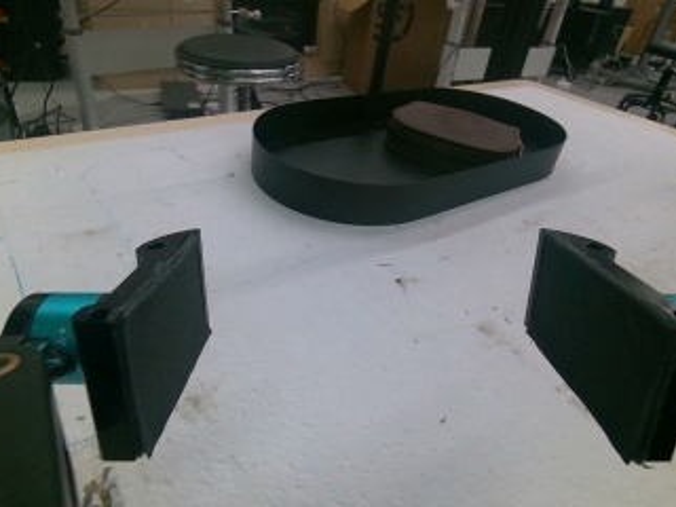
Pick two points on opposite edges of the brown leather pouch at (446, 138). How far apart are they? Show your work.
True span ≈ 10.4 cm
Edge pixels: (390, 124), (515, 156)
Span in the image = √((515 − 390)² + (156 − 124)²) = 129 px
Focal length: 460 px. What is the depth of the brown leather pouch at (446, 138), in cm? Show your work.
Depth = focal length × true span ÷ span in the image = 460 × 10.4 ÷ 129 = 37.1 cm
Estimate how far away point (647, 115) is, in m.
2.82
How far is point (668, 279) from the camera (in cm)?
28.4
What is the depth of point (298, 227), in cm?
28.9
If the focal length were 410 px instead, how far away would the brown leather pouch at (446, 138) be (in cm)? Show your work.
Depth = focal length × true span ÷ span in the image = 410 × 10.4 ÷ 129 = 33.1 cm
